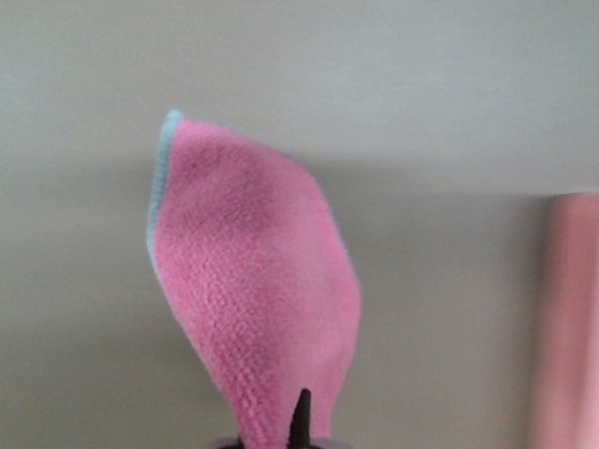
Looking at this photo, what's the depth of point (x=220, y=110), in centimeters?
38.2
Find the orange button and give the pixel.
Orange button not found.
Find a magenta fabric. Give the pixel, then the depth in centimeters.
(x=258, y=291), 13.1 cm
